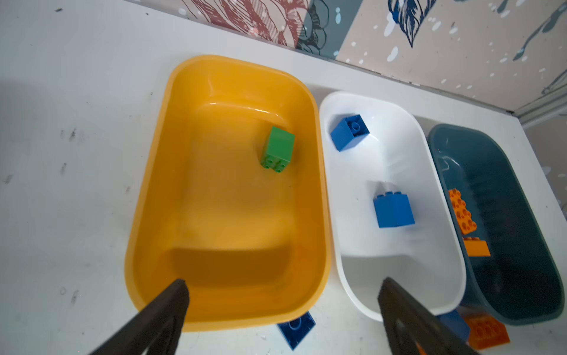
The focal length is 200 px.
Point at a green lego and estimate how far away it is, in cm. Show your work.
Pixel: (276, 157)
Edges: (272, 168), (285, 131)
Span in the image = √((285 - 272)² + (168 - 131)²) = 39 px
Actual span ≈ 4.7 cm
Depth = focal length × actual span / span in the image = 200 × 4.7 / 39 = 24.1 cm
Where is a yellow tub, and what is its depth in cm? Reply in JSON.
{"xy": [231, 230], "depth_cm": 22.6}
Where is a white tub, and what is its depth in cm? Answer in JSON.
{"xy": [414, 254], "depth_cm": 27.2}
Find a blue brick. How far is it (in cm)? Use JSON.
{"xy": [349, 132], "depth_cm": 27.3}
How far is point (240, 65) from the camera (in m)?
0.233
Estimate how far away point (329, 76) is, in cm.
36.5
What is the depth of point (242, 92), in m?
0.264
